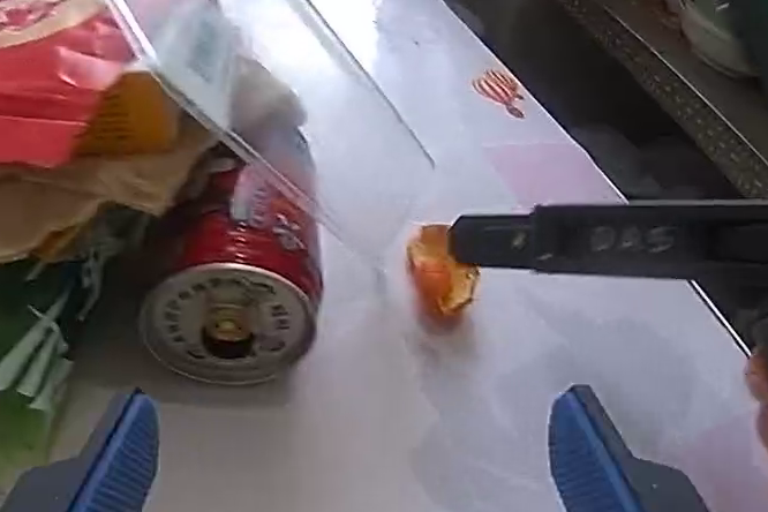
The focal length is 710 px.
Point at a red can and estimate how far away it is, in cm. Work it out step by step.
Position in the image: (232, 313)
Edges: (167, 239), (319, 267)
Apparent size = sqrt((319 - 167)^2 + (267 - 239)^2) = 155 px
Actual size ≈ 5.0 cm
Distance from the camera = focal length * actual size / apparent size = 710 * 5.0 / 155 = 22.9 cm
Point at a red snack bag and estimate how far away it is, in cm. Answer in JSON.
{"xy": [28, 73], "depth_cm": 18.4}
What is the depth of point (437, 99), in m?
0.432
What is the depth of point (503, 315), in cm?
30.5
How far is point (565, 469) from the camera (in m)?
0.111
